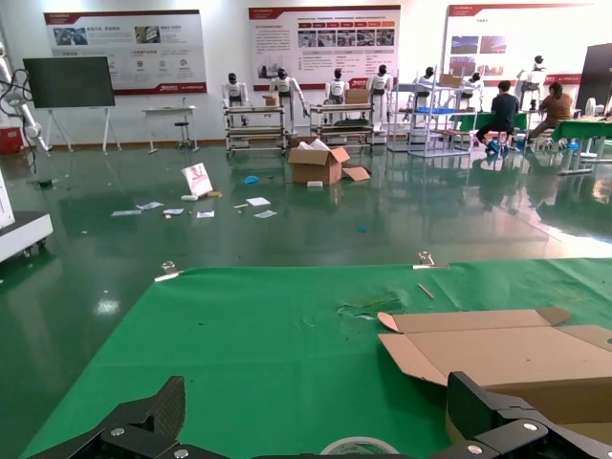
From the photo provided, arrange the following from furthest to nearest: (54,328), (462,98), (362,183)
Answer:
(462,98) > (362,183) > (54,328)

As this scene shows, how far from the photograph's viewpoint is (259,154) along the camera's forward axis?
18.503 feet

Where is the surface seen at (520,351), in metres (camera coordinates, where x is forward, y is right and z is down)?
(0.485, 0.283, 0.161)

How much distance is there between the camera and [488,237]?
2828 mm

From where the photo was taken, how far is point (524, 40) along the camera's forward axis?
556.3cm

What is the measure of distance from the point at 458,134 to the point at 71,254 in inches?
198.02

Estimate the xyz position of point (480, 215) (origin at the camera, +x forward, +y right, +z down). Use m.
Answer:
(3.236, 1.534, -0.104)

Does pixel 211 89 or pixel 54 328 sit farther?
pixel 211 89

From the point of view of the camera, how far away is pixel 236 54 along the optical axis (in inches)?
220.64

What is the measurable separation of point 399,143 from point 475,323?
5.55 m

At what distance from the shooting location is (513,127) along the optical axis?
17.033 ft

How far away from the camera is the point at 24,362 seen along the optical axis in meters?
1.53

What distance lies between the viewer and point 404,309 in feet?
2.13

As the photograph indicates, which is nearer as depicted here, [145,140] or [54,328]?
[54,328]

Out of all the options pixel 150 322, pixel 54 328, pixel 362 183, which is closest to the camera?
pixel 150 322

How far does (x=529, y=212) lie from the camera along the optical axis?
130.51 inches

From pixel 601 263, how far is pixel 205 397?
2.823ft

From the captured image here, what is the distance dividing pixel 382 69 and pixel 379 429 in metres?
6.03

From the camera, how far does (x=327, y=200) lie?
145.84 inches

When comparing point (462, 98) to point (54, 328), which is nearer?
point (54, 328)

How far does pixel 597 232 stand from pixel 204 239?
3.02 metres

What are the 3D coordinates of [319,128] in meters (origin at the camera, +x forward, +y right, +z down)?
(5.553, 0.243, -1.464)

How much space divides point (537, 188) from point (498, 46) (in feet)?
9.56
